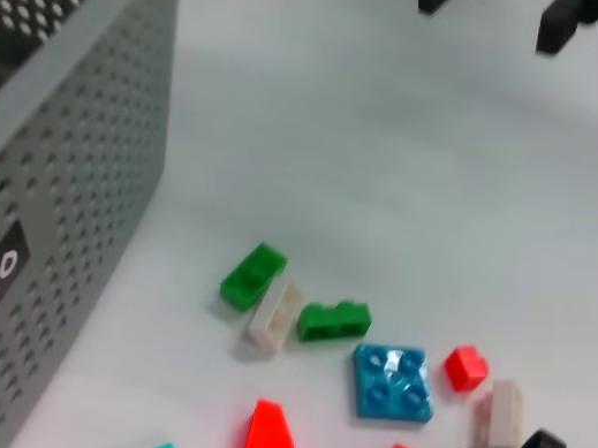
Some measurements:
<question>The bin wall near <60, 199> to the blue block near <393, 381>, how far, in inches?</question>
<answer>roughly 6 in</answer>
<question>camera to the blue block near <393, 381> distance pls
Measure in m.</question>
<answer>roughly 0.31 m</answer>
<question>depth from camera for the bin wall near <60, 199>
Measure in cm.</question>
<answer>roughly 23 cm</answer>
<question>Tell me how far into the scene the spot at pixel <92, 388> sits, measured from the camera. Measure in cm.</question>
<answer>roughly 29 cm</answer>
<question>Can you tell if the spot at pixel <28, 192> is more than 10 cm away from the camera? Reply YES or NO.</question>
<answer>YES</answer>
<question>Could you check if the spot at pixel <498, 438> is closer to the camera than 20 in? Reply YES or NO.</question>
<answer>YES</answer>
